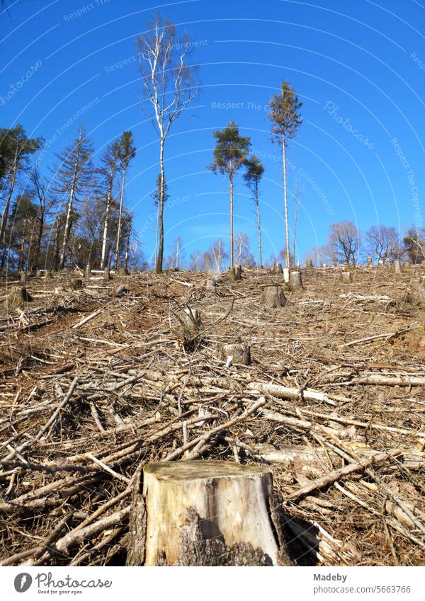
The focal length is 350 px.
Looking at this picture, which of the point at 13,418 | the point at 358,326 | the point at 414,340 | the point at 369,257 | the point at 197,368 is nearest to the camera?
the point at 13,418

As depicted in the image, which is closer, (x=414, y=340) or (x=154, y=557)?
(x=154, y=557)

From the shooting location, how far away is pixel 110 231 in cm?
2936

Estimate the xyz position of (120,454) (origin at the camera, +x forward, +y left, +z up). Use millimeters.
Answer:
(3092, 805, -1339)

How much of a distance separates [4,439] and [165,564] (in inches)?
90.2

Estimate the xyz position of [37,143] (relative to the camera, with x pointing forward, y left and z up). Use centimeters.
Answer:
(2616, 1292, 1159)

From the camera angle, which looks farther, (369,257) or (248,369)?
(369,257)

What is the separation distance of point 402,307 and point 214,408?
18.4ft

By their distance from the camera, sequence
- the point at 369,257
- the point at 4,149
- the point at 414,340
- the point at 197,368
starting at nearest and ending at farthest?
the point at 197,368, the point at 414,340, the point at 369,257, the point at 4,149

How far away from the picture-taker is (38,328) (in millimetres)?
7141

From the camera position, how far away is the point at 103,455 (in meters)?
3.18

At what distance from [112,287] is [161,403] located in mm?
6823

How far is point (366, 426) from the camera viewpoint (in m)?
3.55

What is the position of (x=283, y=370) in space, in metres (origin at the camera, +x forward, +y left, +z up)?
(4.80, -0.96, -0.95)

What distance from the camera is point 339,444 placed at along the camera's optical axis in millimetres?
3314

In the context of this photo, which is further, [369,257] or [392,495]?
[369,257]

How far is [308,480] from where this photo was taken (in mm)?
3041

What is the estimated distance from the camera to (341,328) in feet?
22.6

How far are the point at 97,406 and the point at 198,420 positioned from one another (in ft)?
4.26

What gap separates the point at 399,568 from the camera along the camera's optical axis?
7.41 feet

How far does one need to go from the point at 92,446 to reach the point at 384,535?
255 centimetres

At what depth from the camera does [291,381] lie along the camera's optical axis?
454cm

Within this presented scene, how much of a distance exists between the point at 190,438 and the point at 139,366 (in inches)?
69.6
